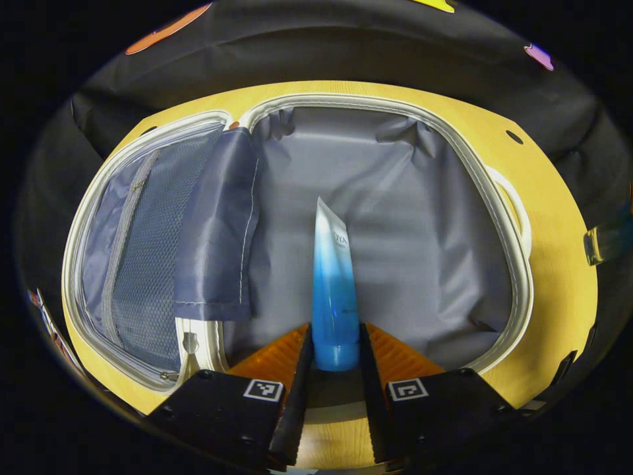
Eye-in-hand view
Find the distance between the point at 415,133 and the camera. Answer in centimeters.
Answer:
Roughly 18.5 cm.
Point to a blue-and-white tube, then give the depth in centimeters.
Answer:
331,278, 13.1 cm
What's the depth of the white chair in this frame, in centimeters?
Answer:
There isn't a white chair in this view.
